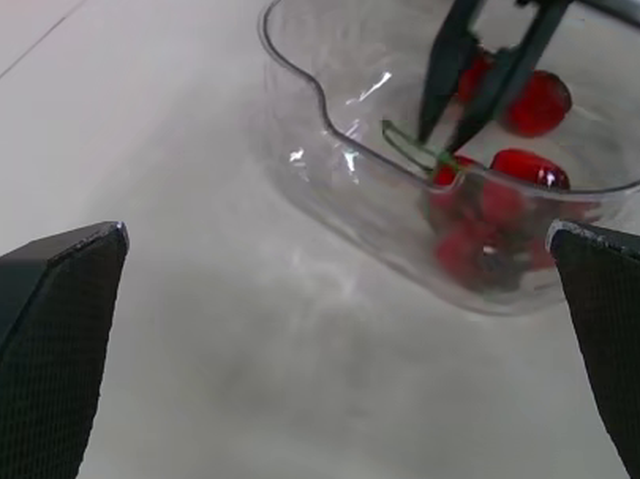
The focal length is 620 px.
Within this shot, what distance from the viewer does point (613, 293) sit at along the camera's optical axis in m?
0.086

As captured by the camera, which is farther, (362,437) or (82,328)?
(362,437)

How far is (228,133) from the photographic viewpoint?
29.5 centimetres

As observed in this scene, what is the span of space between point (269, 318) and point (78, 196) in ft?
0.341

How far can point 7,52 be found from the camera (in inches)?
13.00

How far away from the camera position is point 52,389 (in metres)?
0.070

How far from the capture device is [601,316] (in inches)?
3.50

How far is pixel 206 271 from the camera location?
0.804ft

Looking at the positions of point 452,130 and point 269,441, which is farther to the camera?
point 452,130

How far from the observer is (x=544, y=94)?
0.966 feet

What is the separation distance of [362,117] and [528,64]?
88 mm

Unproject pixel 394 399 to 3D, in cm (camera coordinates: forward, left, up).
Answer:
(21.7, -2.5, -5.4)

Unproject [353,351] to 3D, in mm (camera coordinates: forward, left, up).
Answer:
(228, -11, -40)

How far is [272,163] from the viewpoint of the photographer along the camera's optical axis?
28.4 centimetres

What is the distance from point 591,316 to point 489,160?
0.210 meters

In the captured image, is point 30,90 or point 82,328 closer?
point 82,328

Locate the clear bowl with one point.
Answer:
(321,132)

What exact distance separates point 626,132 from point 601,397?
0.871 feet
